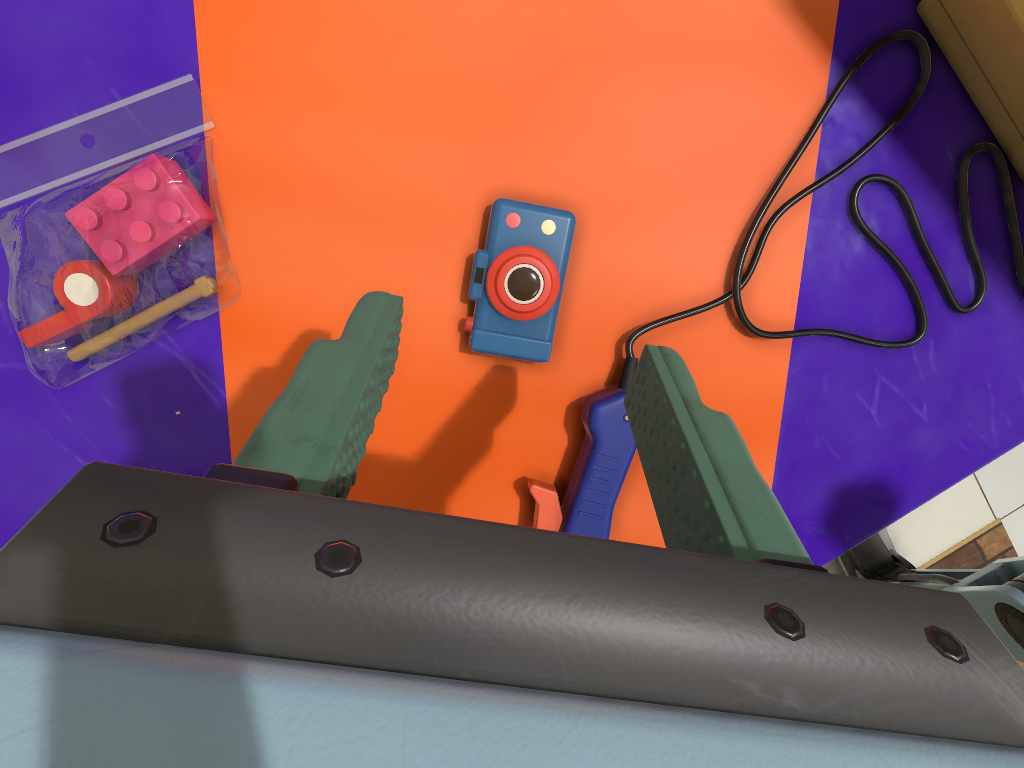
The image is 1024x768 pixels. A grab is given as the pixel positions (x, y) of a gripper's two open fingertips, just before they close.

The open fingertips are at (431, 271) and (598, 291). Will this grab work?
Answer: Yes

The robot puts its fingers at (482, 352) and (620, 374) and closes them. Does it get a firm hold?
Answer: No

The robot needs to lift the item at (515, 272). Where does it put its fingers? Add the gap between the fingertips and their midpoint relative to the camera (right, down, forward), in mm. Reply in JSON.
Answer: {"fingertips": [[443, 267], [587, 295]], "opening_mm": 60, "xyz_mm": [2, -42, 226]}

